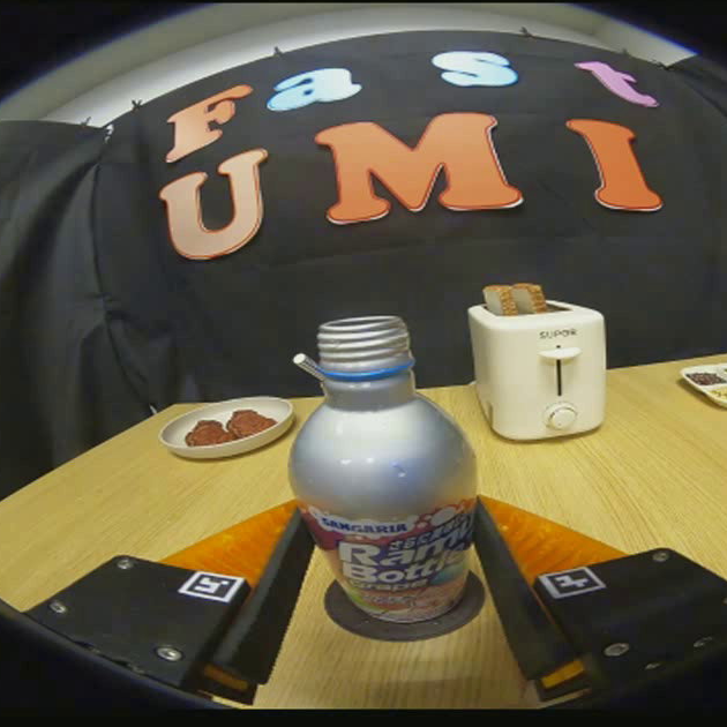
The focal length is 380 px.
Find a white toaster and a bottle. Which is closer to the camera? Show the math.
White toaster: at (562, 395), depth ≈ 34.3 cm
Bottle: at (383, 470), depth ≈ 10.6 cm
Depths: 10.6 < 34.3
Answer: bottle
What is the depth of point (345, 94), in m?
0.58
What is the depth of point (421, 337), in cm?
74.8
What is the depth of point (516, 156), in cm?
56.4
